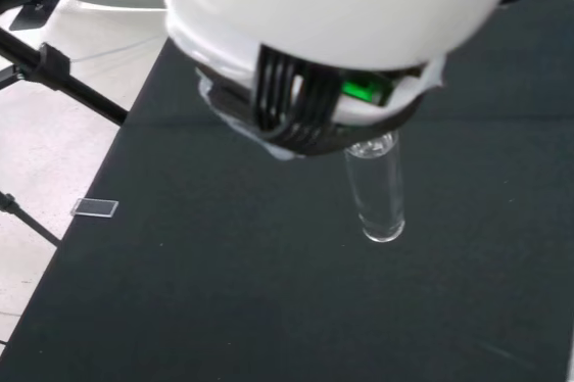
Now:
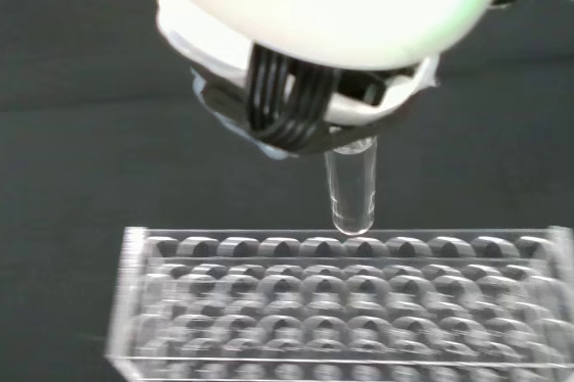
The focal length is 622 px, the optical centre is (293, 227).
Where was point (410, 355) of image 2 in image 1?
out of view
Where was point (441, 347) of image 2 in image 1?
out of view
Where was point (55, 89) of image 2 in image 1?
[462, 103]
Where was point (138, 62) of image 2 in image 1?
[548, 82]
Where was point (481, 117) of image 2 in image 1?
out of view
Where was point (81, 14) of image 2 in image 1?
[487, 32]
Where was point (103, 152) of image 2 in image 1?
[512, 169]
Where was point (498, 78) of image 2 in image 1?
out of view
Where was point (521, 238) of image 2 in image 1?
out of view
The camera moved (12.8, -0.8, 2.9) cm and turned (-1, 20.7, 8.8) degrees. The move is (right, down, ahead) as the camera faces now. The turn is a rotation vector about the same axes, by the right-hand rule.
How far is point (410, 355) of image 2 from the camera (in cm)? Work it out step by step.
Match in image 1: out of view, so can't triangulate
Depth ≈ 39.8 cm
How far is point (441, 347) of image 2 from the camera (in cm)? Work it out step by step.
Match in image 1: out of view, so can't triangulate
Depth ≈ 40.0 cm
